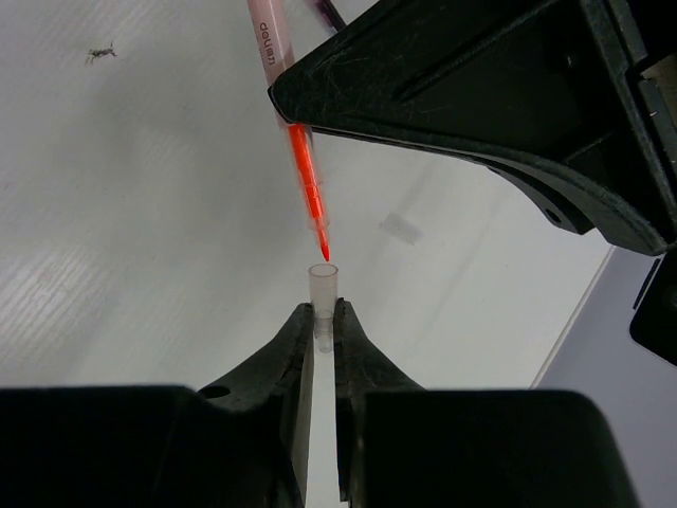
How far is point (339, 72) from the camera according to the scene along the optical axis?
11.9 cm

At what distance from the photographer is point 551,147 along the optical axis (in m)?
0.119

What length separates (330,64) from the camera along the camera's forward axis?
118 millimetres

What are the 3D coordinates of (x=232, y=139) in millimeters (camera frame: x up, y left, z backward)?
(76, 70, -270)

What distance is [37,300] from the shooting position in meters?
0.232

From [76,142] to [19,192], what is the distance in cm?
3.8

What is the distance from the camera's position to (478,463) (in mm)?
32

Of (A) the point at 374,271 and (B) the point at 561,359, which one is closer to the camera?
(A) the point at 374,271

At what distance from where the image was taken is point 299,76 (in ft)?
0.392

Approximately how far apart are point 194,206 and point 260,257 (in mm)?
60

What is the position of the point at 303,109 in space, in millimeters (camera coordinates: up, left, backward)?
(43, 11, -122)

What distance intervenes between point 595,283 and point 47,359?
26.66 inches

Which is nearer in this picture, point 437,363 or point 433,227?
point 433,227

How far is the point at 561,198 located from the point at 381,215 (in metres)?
0.214

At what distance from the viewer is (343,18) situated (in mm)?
287

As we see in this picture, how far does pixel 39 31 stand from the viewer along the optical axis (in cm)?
20.4

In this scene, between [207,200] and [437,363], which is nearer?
[207,200]
